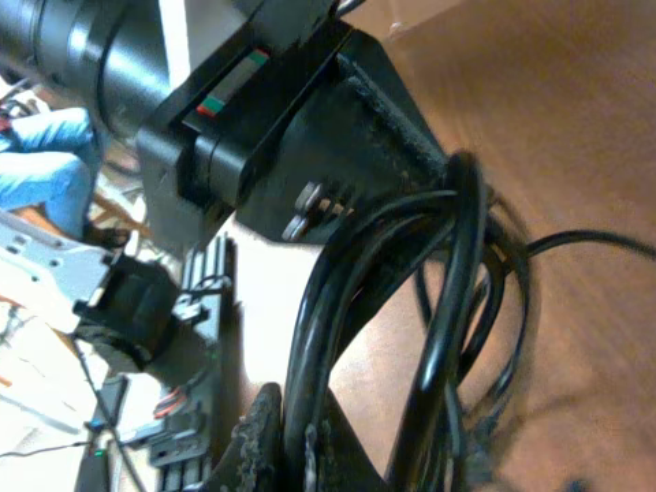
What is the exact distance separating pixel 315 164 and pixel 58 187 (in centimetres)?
154.5

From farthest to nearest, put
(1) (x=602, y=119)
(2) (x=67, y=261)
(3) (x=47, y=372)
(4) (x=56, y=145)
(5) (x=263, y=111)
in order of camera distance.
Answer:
(3) (x=47, y=372) > (4) (x=56, y=145) > (1) (x=602, y=119) > (2) (x=67, y=261) > (5) (x=263, y=111)

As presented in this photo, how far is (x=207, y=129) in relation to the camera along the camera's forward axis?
0.110 meters

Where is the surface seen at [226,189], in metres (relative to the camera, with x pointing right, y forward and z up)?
(-0.027, 0.115, 0.015)

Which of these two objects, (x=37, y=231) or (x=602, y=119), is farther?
(x=602, y=119)

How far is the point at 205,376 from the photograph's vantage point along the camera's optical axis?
439 millimetres

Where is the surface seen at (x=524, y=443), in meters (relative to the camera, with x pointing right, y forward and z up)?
(0.139, 0.321, -0.140)

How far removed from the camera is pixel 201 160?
0.111m

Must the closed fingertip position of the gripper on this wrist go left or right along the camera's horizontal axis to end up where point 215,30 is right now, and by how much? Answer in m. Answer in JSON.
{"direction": "left", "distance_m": 0.028}

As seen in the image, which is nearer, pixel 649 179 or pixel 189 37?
pixel 189 37

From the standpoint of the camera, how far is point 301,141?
124mm

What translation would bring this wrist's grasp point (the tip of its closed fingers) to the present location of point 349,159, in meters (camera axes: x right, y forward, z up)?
(0.012, 0.035, 0.060)

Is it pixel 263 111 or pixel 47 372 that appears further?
pixel 47 372

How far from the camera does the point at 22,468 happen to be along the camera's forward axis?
1.690m

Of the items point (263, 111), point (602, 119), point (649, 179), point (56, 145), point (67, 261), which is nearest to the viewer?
point (263, 111)

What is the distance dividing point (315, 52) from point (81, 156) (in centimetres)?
179.7

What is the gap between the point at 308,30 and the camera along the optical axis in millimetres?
136

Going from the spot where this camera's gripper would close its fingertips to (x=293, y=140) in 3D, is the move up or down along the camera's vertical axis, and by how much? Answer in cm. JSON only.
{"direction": "up", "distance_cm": 6.4}

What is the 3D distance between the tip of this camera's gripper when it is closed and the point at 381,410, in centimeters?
30.6

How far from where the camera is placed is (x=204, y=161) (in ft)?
0.363

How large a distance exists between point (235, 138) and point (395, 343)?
0.335m

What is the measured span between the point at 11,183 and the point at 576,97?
1551 mm

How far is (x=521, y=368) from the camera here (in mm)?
355

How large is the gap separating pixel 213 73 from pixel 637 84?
1.756ft

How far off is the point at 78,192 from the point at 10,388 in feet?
4.059

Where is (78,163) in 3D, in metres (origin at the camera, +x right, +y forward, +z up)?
(-0.825, 1.417, 0.274)

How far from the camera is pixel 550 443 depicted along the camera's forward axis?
315mm
